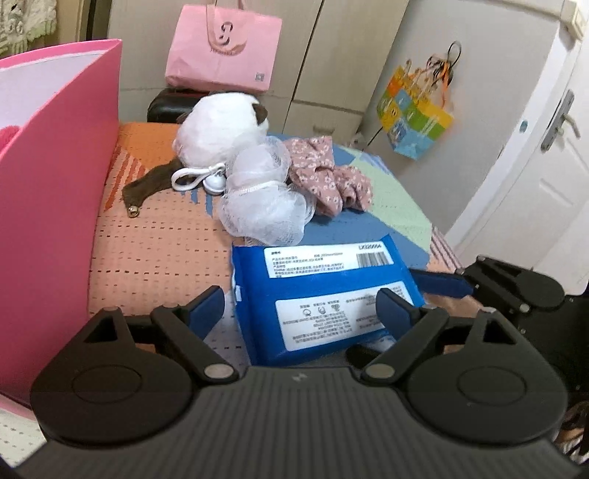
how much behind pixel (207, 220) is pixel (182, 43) 401 millimetres
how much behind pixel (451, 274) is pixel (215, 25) 432 millimetres
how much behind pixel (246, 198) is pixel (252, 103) 41 millimetres
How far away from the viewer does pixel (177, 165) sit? 208 millimetres
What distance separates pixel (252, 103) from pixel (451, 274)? 211 millimetres
